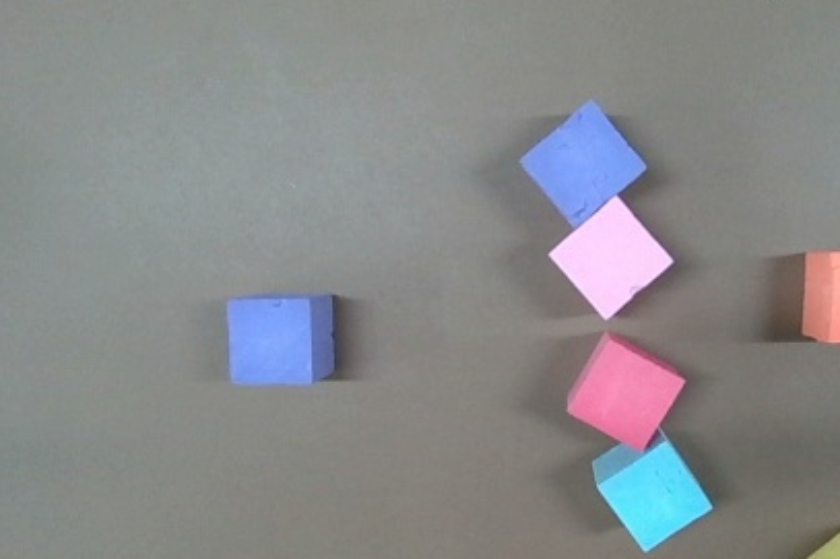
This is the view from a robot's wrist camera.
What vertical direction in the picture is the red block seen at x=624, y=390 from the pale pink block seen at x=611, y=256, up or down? down
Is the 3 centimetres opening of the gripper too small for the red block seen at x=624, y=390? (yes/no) yes
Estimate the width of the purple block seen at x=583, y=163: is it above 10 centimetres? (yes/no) no
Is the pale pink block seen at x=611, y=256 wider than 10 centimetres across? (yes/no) no
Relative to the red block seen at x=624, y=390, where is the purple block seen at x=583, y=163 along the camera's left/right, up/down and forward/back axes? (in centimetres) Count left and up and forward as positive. [3, 15, -3]
